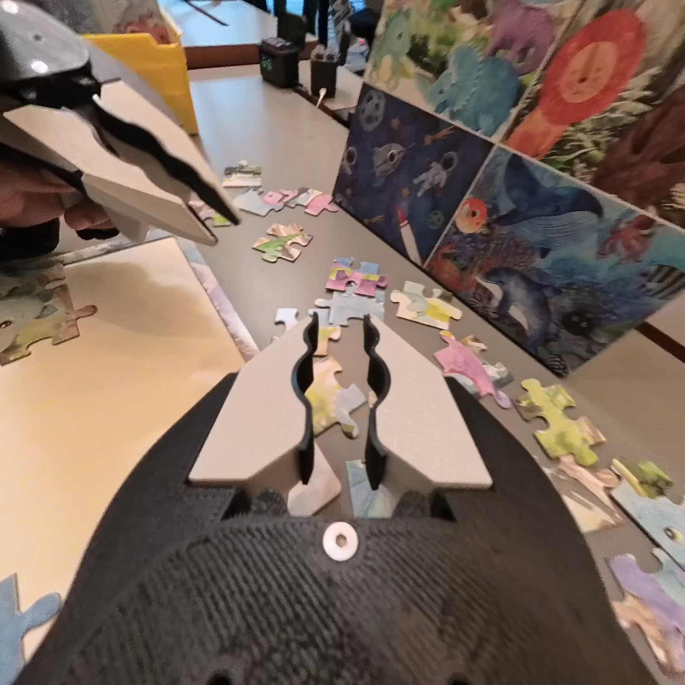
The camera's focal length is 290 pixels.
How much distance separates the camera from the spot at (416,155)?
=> 25.8 centimetres
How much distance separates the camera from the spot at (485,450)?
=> 7.0 centimetres
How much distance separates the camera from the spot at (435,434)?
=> 7.4 centimetres
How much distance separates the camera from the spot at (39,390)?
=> 19.1 centimetres
